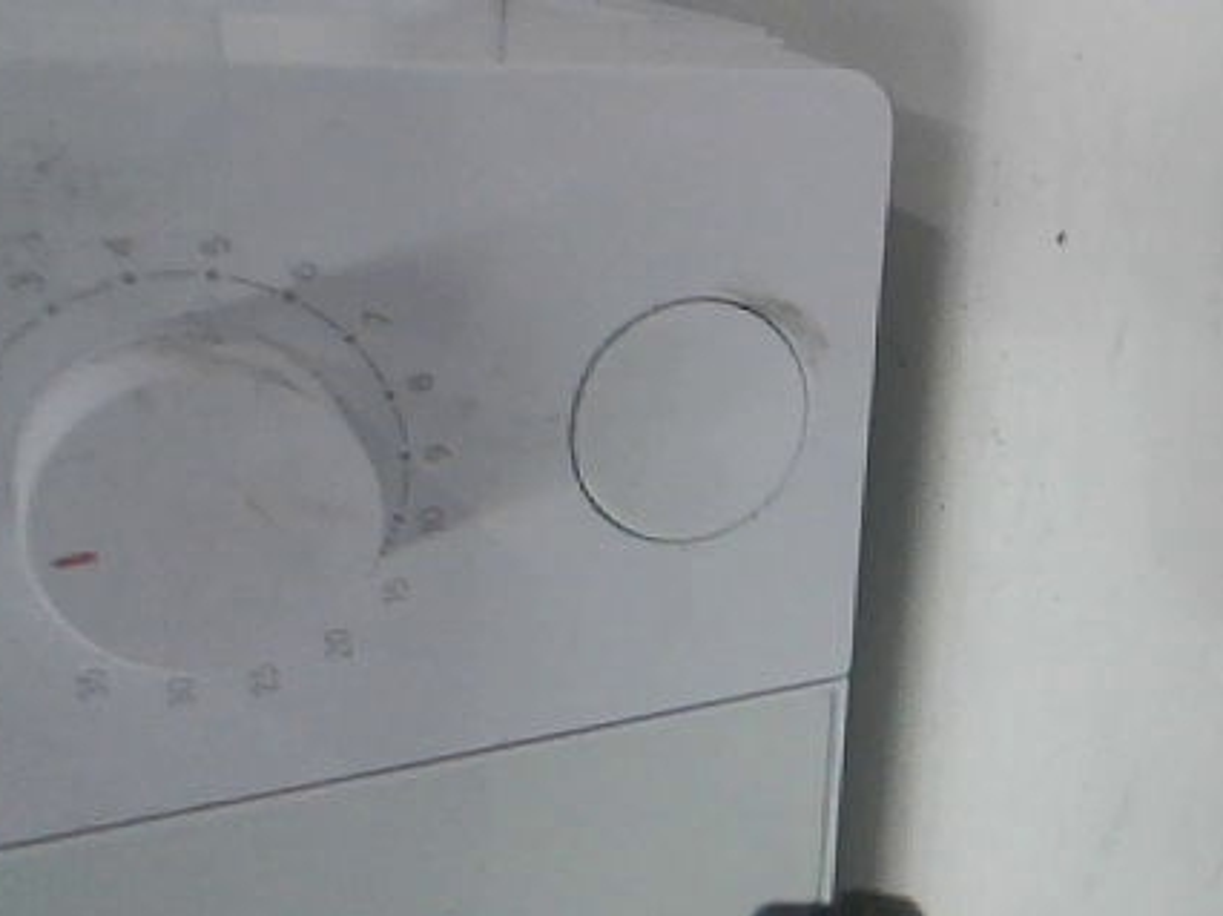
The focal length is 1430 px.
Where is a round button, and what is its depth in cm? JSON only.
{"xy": [693, 409], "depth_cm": 19.7}
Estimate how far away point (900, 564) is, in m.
0.244
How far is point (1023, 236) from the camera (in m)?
0.200
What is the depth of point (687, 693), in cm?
21.8
